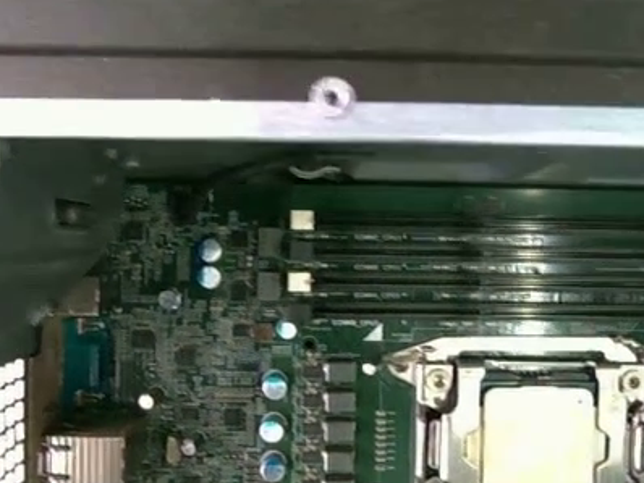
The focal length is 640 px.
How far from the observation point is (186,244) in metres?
0.225

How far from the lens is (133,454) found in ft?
0.685

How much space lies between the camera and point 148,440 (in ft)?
0.733

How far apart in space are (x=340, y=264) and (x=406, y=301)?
0.027 meters

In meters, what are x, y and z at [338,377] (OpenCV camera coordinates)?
(0.006, 0.047, 0.219)

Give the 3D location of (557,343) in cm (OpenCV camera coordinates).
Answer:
(8.4, 3.6, 22.9)

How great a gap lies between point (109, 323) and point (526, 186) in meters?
0.155

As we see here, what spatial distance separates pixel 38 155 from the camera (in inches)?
4.79

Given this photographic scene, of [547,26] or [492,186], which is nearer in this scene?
[547,26]

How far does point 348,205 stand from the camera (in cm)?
22.7

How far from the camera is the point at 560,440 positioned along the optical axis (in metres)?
0.222

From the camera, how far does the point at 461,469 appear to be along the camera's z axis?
0.221 metres

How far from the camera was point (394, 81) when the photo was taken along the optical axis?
0.258ft

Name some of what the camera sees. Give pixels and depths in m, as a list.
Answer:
- silver cpu cover (635,438): 0.225 m
- lowered cover (440,438): 0.222 m
- pale silver cpu (538,445): 0.221 m

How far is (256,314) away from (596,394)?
0.401 feet

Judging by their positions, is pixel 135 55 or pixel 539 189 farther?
pixel 539 189
